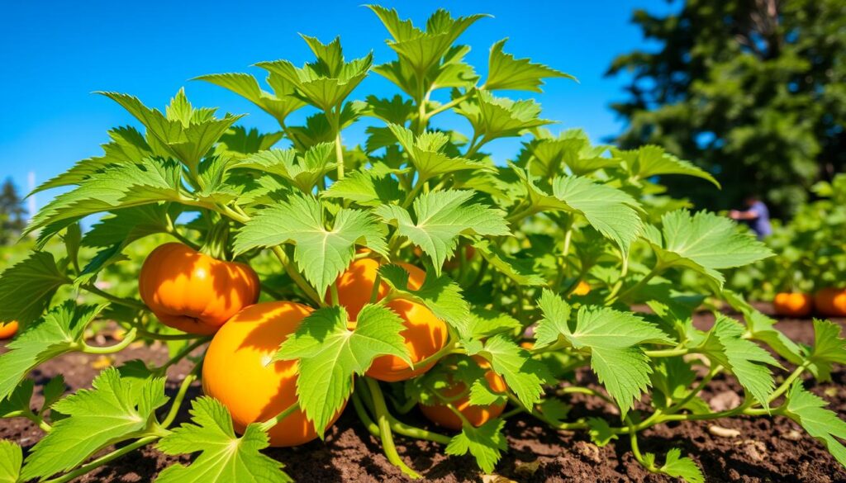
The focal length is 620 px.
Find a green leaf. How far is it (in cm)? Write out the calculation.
Pixel: (112, 194)
Edges: (26, 228), (180, 170)
Size in pixels = sqrt((180 - 26)^2 + (228 - 170)^2) = 165 px
Physical size ≈ 23.4 cm
Distance = focal length * physical size / size in pixels = 620 * 23.4 / 165 = 87.9 cm
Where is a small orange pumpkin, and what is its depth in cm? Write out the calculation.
Pixel: (195, 288)
Edges: (138, 278), (257, 299)
Size in pixels = sqrt((257 - 138)^2 + (299 - 278)^2) = 121 px
Physical size ≈ 21.0 cm
Distance = focal length * physical size / size in pixels = 620 * 21.0 / 121 = 107.6 cm
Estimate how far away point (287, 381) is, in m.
0.985
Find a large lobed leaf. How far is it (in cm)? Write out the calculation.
Pixel: (314, 236)
Edges: (241, 229), (387, 246)
Size in pixels = sqrt((387 - 241)^2 + (246 - 229)^2) = 147 px
Physical size ≈ 19.8 cm
Distance = focal length * physical size / size in pixels = 620 * 19.8 / 147 = 83.5 cm
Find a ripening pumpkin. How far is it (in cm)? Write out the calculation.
Pixel: (255, 370)
Edges: (247, 307), (276, 446)
Size in pixels = sqrt((276 - 247)^2 + (446 - 307)^2) = 142 px
Physical size ≈ 22.7 cm
Distance = focal length * physical size / size in pixels = 620 * 22.7 / 142 = 99.1 cm
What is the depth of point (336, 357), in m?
0.857
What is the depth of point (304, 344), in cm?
86.7
